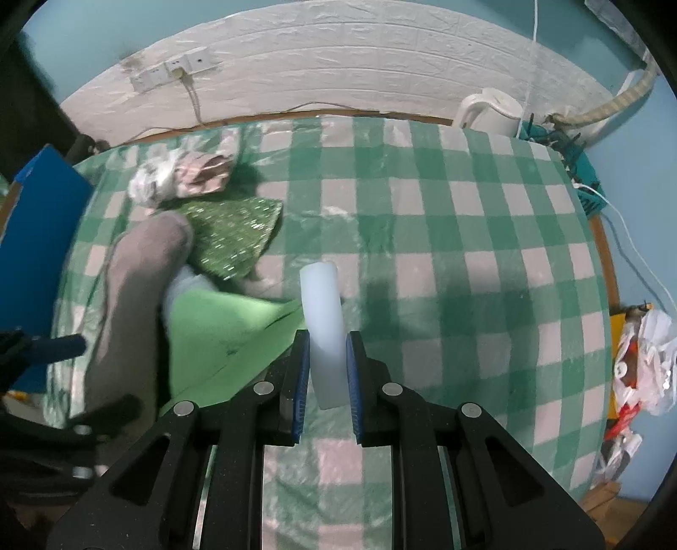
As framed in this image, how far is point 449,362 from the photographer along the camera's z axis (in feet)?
0.55

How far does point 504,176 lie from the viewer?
0.20 m

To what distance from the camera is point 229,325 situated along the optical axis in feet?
0.48

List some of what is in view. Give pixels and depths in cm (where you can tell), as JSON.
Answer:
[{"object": "light green sheet", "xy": [220, 330], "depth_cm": 14.6}, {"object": "white foam roll", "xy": [324, 322], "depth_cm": 11.6}, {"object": "teal basket", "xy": [580, 169]}, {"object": "green-checked tablecloth", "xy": [466, 254], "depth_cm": 19.3}, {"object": "glittery green cloth", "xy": [233, 233], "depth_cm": 19.9}, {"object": "white kettle", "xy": [491, 112], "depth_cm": 43.1}]

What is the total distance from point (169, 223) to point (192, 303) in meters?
0.07

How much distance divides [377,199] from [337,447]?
0.20 metres

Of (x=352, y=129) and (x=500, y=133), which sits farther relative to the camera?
(x=500, y=133)

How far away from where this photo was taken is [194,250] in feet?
0.61

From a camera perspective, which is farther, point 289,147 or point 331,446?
point 289,147

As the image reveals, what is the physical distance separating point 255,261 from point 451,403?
185 mm

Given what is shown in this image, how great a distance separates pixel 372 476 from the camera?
13.9 centimetres

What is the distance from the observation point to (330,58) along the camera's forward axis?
0.53m

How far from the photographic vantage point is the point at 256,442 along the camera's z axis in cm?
5.7

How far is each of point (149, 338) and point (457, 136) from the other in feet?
1.04

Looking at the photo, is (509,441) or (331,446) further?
(331,446)

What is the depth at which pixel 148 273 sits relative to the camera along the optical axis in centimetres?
15.0

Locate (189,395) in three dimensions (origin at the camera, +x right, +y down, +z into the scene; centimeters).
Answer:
(-9.0, 8.0, 14.1)

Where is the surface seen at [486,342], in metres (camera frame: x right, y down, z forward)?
(0.121, 0.052, 0.167)
